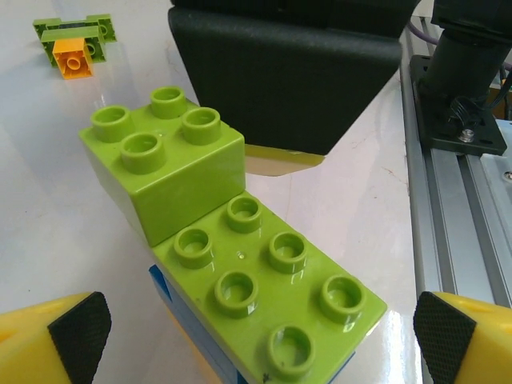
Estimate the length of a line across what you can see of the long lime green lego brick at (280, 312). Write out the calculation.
Real size ≈ 4.4 cm
Opposite edges: (181, 231), (342, 362)
Size in pixels = √((342 − 181)² + (362 − 231)²) = 208 px
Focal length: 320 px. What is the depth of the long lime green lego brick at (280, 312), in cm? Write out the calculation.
Distance = focal length × real size ÷ size in pixels = 320 × 4.4 ÷ 208 = 6.8 cm
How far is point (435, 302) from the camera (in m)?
0.084
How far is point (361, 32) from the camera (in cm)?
7.8
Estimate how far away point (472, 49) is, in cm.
28.2
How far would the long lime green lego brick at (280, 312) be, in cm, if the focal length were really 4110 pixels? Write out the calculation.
Distance = focal length × real size ÷ size in pixels = 4110 × 4.4 ÷ 208 = 86.9 cm
